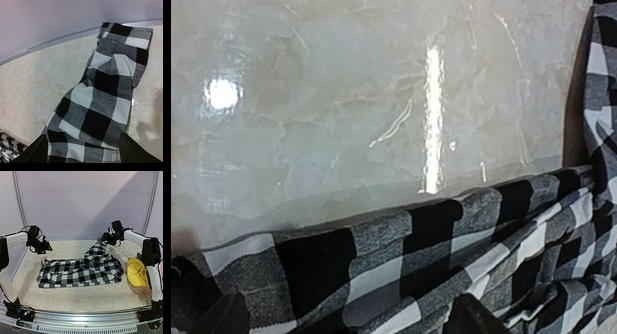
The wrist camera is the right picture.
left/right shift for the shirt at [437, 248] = right by 5.6 centimetres
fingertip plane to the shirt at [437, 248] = 10.4 centimetres
